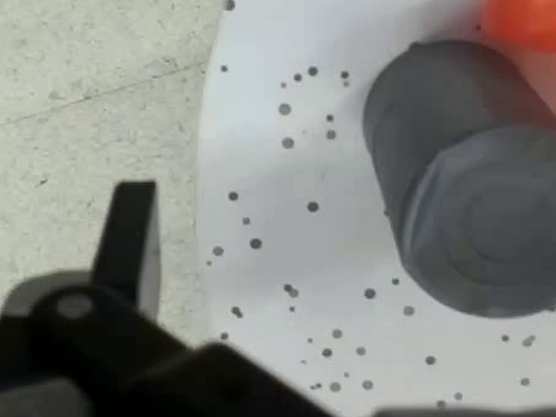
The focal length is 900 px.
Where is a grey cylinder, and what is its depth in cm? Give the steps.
Location: (498, 196)
Edge pixels: (399, 254), (552, 114)
Apparent size = sqrt((552 - 399)^2 + (254 - 114)^2) = 207 px
Actual size: about 4.0 cm
Distance from the camera = focal length * actual size / apparent size = 900 * 4.0 / 207 = 17.4 cm
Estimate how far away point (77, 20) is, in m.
0.808
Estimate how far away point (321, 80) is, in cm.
23.3
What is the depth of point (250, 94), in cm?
23.5
